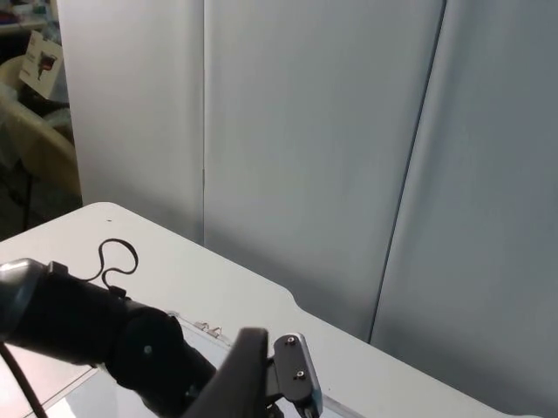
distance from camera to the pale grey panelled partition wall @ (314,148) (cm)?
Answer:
82.2 cm
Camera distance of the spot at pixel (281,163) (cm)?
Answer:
87.8 cm
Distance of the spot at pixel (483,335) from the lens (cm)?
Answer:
77.0 cm
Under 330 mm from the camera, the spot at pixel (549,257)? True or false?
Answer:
False
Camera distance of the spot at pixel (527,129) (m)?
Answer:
0.621 m
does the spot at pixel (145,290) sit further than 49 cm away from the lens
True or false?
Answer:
True
